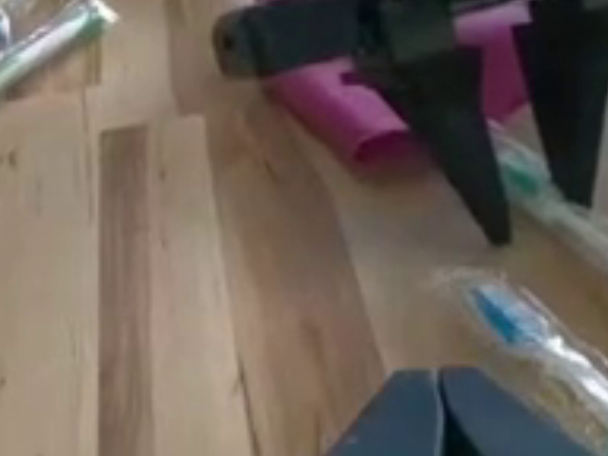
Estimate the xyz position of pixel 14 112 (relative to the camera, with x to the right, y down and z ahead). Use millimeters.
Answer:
(-127, -51, 460)

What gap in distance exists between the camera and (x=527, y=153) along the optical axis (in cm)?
38.5

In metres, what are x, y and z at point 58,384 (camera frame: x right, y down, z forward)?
(-0.076, 0.049, 0.323)

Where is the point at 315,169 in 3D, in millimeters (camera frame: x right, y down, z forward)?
(5, -23, 401)

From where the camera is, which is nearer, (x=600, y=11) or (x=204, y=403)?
(x=204, y=403)

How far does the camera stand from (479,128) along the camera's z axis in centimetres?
33.6

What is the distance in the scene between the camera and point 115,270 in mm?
364

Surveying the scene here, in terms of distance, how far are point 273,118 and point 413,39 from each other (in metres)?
0.125

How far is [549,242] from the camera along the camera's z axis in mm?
350

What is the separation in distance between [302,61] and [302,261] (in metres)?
0.079

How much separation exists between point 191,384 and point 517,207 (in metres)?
0.134

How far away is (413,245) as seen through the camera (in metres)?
0.357

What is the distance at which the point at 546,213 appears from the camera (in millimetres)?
357

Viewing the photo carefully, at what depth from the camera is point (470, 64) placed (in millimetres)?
324

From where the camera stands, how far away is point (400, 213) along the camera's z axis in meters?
0.373

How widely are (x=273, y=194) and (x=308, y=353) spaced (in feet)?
0.284

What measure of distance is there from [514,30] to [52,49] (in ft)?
0.764

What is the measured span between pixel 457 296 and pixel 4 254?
6.52 inches

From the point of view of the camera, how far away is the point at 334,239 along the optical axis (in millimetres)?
366
